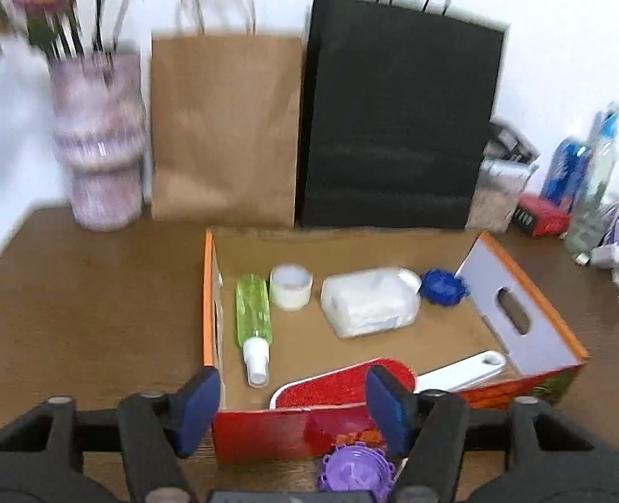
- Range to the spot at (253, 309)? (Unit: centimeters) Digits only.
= 40.3
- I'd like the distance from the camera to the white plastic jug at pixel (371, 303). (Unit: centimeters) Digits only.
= 41.3
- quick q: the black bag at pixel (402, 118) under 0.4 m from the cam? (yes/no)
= no
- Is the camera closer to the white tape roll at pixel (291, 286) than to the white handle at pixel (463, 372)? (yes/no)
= no
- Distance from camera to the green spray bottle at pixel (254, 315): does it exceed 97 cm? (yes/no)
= no
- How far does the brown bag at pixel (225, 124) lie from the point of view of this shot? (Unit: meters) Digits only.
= 0.541
